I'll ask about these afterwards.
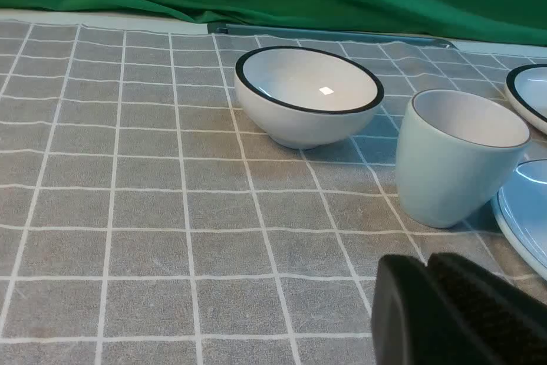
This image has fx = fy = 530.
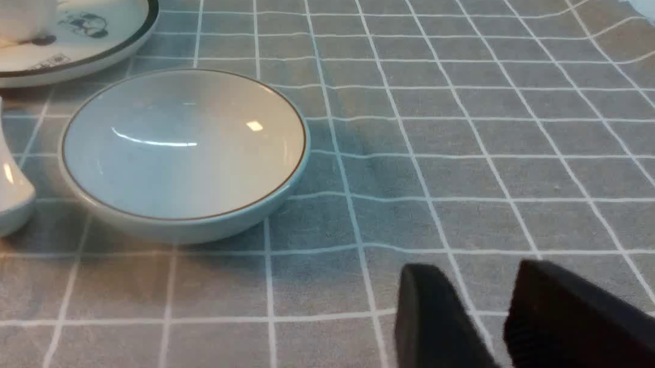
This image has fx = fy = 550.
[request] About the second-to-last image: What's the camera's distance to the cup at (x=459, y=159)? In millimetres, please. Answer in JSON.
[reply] {"result_mm": 317}
